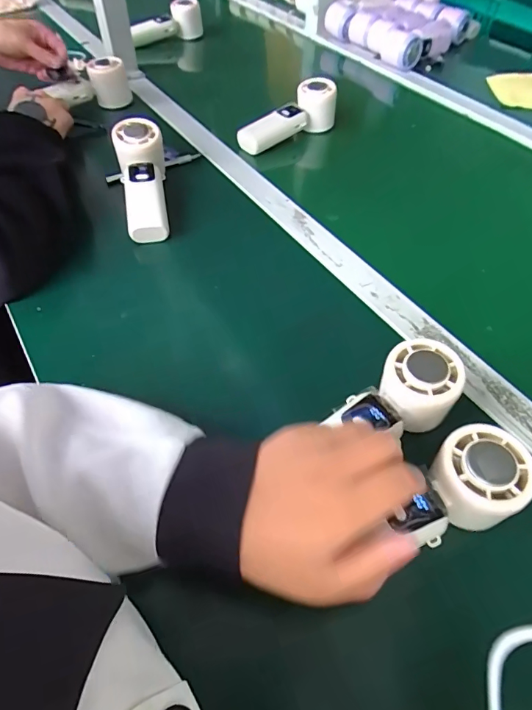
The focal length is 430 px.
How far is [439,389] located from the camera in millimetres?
302

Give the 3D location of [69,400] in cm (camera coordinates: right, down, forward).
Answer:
(-13.7, 3.2, 29.8)

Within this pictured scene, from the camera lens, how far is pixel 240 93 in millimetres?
1101

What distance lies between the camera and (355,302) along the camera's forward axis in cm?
57.6

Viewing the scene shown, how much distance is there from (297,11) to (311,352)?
2.852ft

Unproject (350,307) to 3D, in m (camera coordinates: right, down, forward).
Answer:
(0.116, -0.064, 0.580)

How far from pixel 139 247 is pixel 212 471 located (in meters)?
0.319

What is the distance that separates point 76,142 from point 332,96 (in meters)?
0.388

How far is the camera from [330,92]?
2.039 feet

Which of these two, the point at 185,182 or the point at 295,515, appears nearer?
the point at 295,515

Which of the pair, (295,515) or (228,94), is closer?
(295,515)

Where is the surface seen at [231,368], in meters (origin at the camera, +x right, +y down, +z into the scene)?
(-0.049, 0.021, 0.616)

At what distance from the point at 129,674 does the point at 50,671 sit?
37 mm

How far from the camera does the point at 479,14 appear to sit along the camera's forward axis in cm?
94.9

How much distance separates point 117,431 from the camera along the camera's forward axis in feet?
0.904

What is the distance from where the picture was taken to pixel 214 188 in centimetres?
53.9

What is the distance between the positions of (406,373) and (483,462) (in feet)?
0.254

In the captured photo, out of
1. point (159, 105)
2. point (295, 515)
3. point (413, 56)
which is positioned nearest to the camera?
point (295, 515)

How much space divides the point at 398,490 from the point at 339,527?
0.038 metres

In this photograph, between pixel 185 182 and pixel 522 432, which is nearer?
pixel 522 432

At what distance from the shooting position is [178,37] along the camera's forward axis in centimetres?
89.6

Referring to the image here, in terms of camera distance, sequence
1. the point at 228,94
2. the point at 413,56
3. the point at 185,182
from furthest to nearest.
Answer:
1. the point at 228,94
2. the point at 413,56
3. the point at 185,182

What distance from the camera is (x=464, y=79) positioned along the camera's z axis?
86.9 cm
